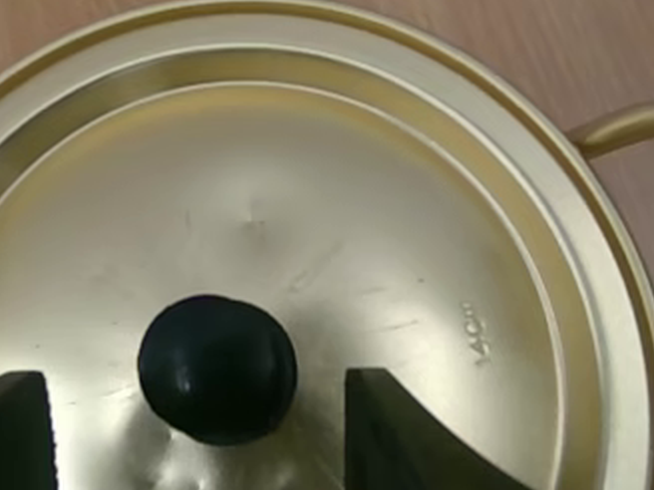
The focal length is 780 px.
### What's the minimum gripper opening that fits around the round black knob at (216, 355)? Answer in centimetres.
approximately 2.7 cm

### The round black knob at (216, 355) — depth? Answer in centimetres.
approximately 12.8 cm

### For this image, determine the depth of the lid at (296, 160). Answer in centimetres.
approximately 16.9 cm

